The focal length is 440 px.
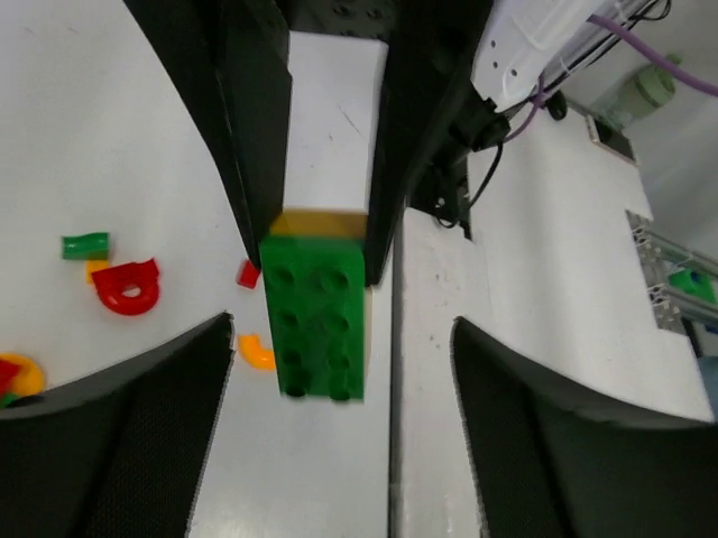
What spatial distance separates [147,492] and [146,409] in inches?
0.70

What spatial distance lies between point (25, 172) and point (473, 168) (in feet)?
1.800

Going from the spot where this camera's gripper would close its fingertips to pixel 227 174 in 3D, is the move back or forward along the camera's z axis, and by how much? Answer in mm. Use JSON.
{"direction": "back", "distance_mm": 35}

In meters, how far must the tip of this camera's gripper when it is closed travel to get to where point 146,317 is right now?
0.265

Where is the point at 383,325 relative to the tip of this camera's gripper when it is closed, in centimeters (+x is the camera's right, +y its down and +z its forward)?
(3.3, 3.9, 31.3)

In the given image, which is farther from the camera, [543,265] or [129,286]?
[543,265]

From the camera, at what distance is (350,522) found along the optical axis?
1.209 feet

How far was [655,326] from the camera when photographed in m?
0.723

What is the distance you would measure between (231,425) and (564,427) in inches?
13.10

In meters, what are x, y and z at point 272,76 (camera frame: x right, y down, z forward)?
(-0.024, -0.054, 0.120)

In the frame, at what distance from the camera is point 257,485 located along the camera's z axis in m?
0.346

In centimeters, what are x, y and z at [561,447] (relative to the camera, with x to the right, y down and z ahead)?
(3.2, 2.7, 6.7)

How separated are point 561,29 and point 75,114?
0.435 metres

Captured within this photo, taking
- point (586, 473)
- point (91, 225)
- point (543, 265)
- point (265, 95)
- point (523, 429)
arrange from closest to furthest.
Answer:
point (586, 473)
point (523, 429)
point (265, 95)
point (91, 225)
point (543, 265)

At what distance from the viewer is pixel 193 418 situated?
0.115 metres

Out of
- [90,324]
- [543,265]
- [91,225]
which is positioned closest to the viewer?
[90,324]

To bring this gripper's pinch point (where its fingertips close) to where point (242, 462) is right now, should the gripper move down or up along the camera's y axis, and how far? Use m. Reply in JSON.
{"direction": "down", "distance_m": 0.134}

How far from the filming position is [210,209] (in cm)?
42.1

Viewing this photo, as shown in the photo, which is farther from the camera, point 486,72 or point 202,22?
point 486,72

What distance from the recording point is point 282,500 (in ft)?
1.148

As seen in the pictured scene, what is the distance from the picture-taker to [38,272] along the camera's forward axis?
0.331 meters

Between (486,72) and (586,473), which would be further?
(486,72)

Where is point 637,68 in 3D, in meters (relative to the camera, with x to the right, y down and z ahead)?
(0.567, -0.410, 0.877)

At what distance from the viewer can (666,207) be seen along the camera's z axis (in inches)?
49.68

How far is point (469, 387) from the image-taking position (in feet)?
0.403

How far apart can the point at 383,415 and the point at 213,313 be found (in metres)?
0.186
